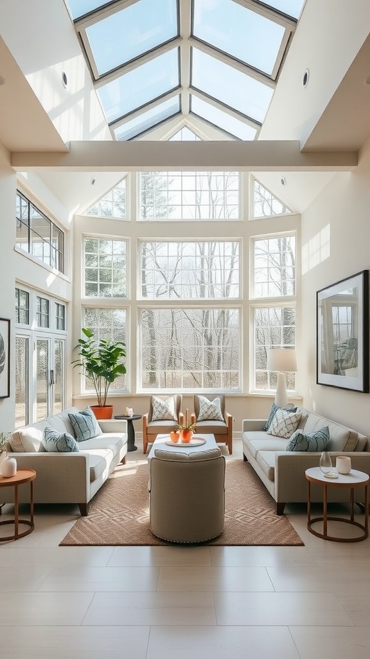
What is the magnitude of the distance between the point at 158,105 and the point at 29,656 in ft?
22.9

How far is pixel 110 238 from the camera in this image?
8.45 meters

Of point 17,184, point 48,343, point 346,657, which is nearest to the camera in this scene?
point 346,657

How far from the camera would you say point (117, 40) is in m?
5.33

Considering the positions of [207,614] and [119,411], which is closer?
[207,614]

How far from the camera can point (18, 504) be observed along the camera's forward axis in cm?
469

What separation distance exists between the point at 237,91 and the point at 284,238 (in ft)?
8.62

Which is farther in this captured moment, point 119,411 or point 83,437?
point 119,411

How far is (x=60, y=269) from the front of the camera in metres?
7.62

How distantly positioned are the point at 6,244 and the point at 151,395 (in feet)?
11.9

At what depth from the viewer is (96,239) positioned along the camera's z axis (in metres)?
8.42

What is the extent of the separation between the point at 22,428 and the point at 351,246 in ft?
13.3

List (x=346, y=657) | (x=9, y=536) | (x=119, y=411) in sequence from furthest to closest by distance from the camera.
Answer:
(x=119, y=411)
(x=9, y=536)
(x=346, y=657)

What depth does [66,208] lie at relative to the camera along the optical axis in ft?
24.7

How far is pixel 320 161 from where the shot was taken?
5.25 m

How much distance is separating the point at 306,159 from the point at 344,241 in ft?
3.45

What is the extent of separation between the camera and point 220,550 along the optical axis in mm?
3668

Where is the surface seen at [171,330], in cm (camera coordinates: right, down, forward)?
(-25, 2, 850)

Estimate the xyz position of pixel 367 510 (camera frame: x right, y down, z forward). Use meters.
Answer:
(1.63, 1.61, 4.21)

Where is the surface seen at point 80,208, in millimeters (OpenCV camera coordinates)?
(-1795, -2071, 8086)

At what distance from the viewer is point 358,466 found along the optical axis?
4426 mm

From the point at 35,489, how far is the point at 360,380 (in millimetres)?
3377
